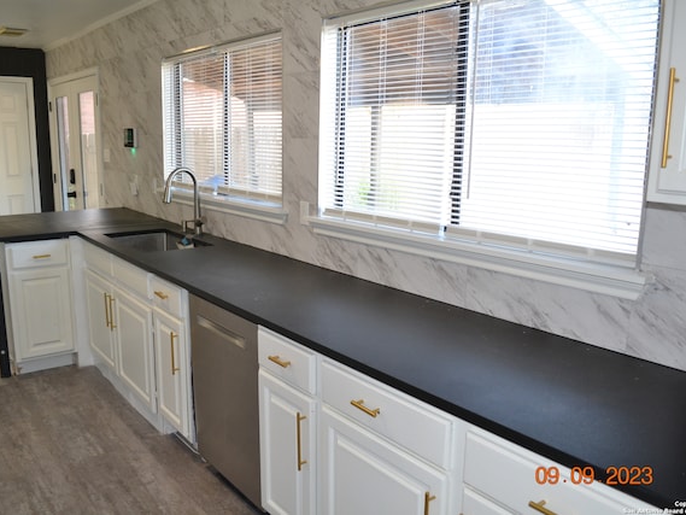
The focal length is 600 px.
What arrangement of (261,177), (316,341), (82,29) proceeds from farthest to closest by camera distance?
1. (82,29)
2. (261,177)
3. (316,341)

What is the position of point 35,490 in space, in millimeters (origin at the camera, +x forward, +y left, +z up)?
(2571, 1319, -998)

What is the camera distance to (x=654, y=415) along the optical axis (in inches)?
56.2

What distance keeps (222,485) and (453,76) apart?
1937 mm

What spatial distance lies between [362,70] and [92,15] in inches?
125

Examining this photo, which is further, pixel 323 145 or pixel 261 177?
pixel 261 177

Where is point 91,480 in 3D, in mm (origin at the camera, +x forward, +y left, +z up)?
(2643, 1111, -983)

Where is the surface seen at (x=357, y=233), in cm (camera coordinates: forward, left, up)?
(265, -6, 11)

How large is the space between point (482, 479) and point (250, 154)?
243 centimetres

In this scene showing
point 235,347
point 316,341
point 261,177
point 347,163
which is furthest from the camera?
point 261,177

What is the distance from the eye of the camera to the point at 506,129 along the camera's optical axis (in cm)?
205

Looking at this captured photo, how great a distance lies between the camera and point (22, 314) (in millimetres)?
3722

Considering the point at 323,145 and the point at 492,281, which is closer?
the point at 492,281

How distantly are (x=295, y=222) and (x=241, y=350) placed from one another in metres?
0.95

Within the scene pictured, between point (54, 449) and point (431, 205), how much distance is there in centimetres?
215

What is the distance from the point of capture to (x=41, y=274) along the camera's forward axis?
3742 mm

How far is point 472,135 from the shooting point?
7.07 feet

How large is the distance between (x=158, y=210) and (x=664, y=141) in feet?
12.3

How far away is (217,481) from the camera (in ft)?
8.64

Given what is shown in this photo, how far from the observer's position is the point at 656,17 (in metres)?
1.62

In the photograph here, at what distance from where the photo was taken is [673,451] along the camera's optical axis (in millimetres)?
1260

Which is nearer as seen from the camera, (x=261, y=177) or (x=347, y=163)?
(x=347, y=163)

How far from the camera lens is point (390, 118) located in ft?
8.17
